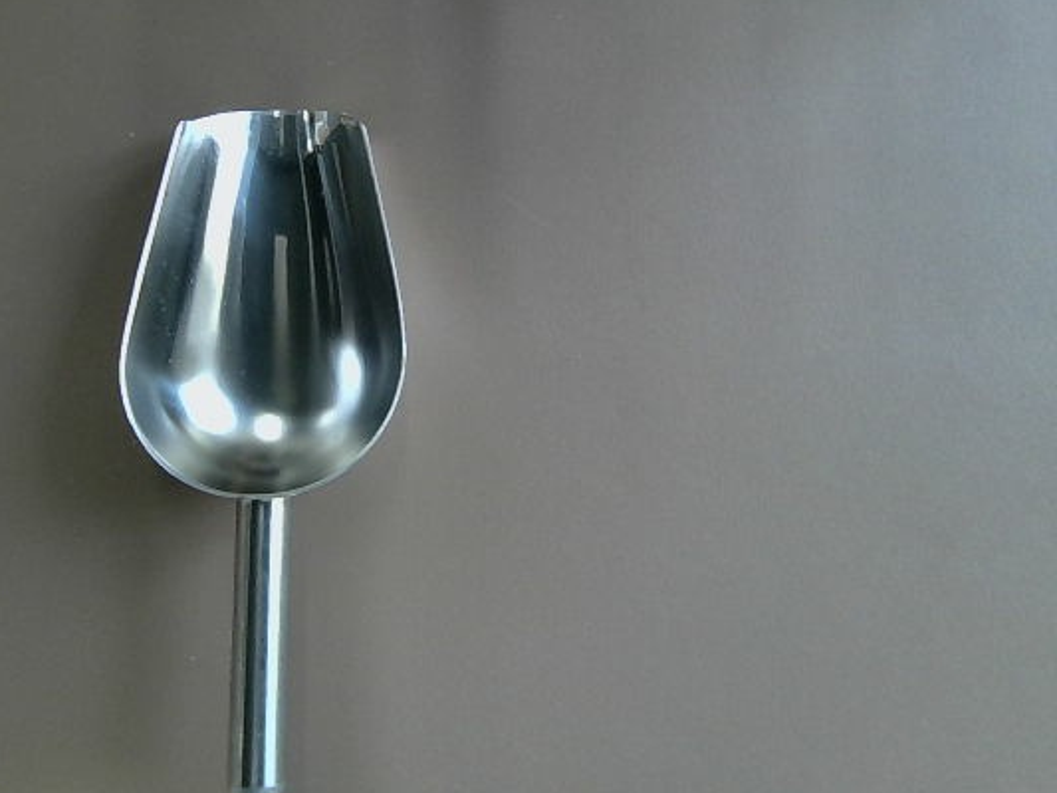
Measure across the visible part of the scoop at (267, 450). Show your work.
Physical size: about 7.5 cm
Opposite edges: (130, 418), (348, 469)
Apparent size = sqrt((348 - 130)^2 + (469 - 418)^2) = 224 px
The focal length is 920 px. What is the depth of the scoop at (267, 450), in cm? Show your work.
Distance = focal length * physical size / apparent size = 920 * 7.5 / 224 = 30.8 cm
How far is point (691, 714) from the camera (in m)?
0.344
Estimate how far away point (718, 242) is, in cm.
35.0
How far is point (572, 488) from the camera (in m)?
0.348
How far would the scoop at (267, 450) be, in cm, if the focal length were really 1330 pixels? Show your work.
Distance = focal length * physical size / apparent size = 1330 * 7.5 / 224 = 44.5 cm
